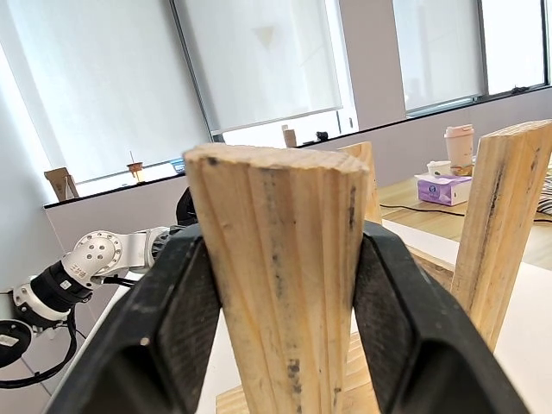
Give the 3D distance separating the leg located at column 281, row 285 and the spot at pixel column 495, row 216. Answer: About 127 mm, straight-line.
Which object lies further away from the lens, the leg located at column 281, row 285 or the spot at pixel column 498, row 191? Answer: The spot at pixel column 498, row 191, by depth.
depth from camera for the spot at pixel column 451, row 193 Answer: The camera is 710 mm from the spot at pixel column 451, row 193.
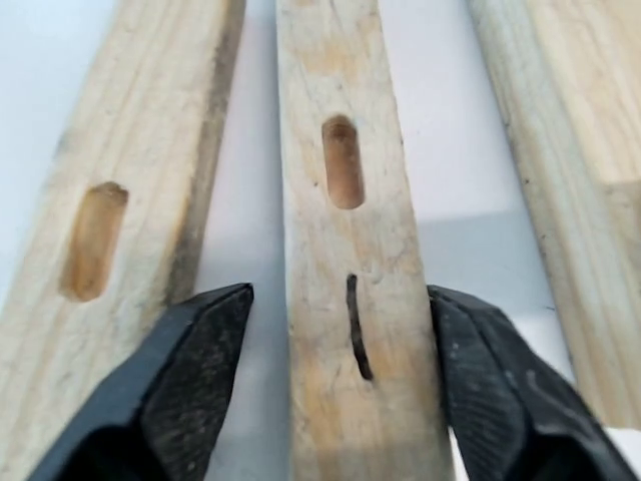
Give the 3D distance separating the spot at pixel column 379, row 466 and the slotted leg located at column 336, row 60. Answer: About 127 mm, straight-line.
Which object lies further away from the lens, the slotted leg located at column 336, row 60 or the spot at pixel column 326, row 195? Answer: The slotted leg located at column 336, row 60, by depth.
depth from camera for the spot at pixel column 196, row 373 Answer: The camera is 65 mm from the spot at pixel column 196, row 373.
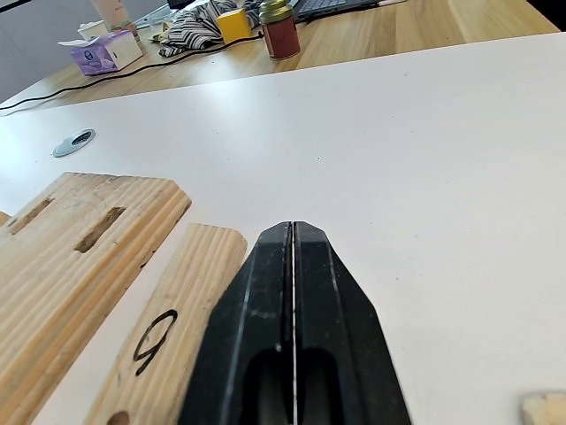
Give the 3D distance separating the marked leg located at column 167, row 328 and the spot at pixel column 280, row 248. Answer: About 85 mm, straight-line.
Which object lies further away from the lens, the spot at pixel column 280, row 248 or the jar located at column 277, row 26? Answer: The jar located at column 277, row 26, by depth.
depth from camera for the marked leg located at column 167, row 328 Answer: The camera is 129 mm from the marked leg located at column 167, row 328.
